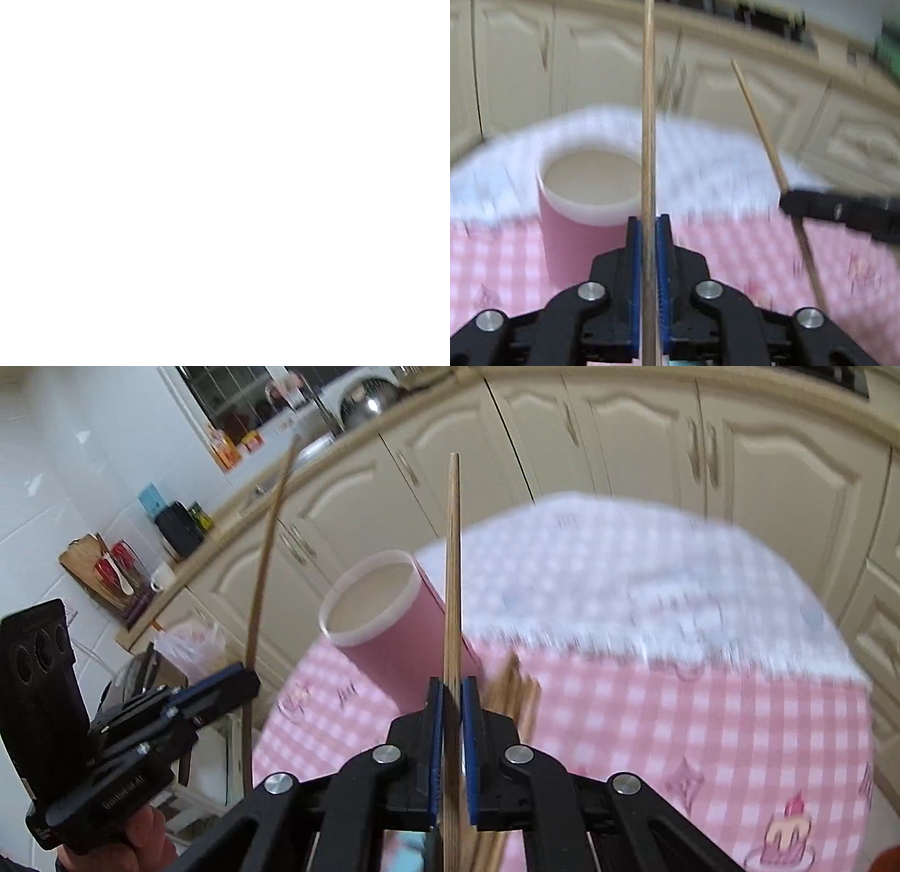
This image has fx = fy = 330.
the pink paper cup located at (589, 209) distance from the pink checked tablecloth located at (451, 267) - 0.165 metres
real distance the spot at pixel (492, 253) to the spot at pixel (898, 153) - 0.952 metres
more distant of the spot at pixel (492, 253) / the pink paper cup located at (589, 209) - the spot at pixel (492, 253)
